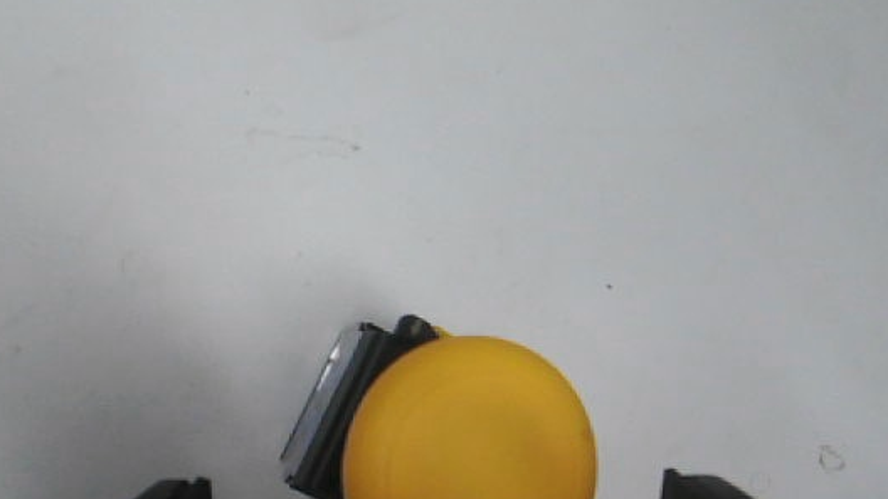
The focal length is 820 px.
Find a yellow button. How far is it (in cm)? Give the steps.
Location: (471, 447)
Edge pixels: (343, 470), (594, 470)
Size in the image = 594 - 343 = 251 px
True size ≈ 3.8 cm
Depth = focal length * true size / size in the image = 820 * 3.8 / 251 = 12.4 cm
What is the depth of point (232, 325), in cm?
18.0
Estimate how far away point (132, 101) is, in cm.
17.4
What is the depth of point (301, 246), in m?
0.185
